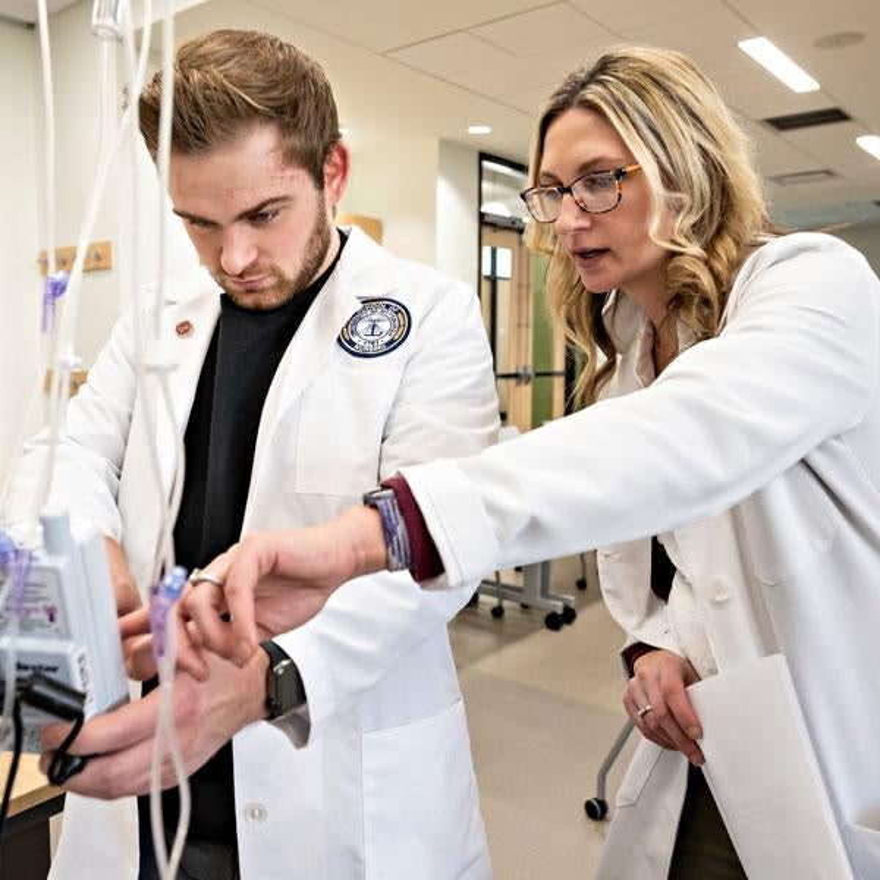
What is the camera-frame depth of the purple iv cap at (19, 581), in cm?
49.1
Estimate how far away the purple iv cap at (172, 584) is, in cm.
46.4
